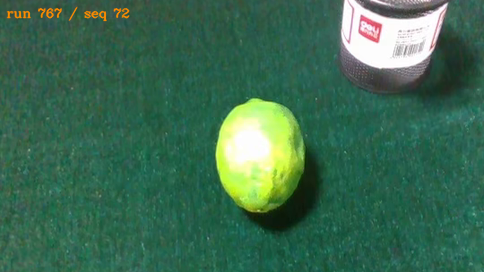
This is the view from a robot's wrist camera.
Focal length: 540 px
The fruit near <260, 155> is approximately 6.2 cm in width.
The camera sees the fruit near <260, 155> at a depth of 36.0 cm.
